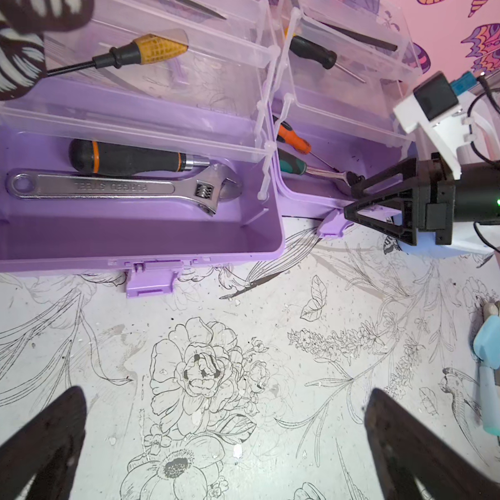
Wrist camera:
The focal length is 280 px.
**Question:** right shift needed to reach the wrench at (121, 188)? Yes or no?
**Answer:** no

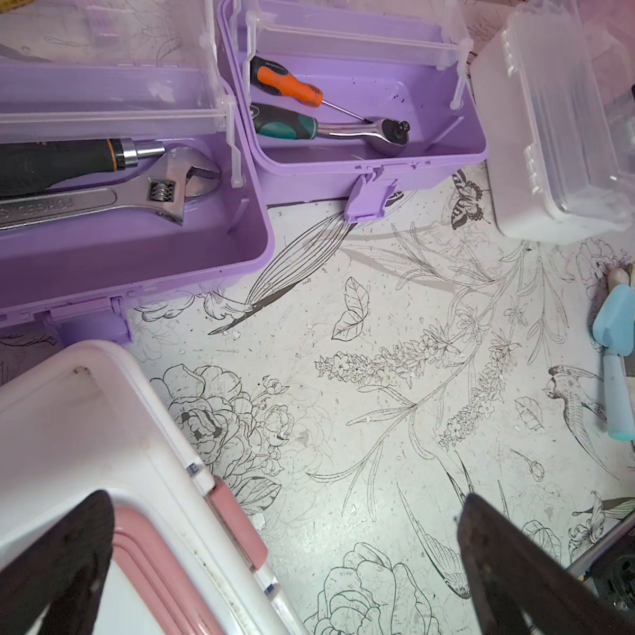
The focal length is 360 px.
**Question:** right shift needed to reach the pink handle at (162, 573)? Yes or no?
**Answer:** no

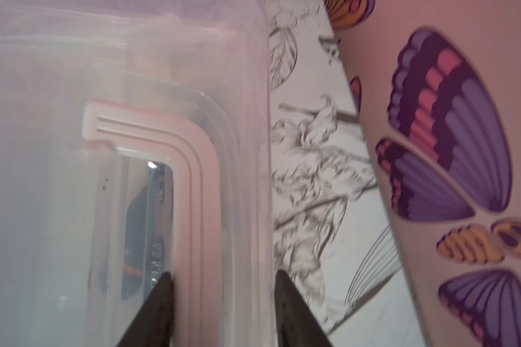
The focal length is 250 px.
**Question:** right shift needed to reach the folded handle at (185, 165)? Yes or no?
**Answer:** no

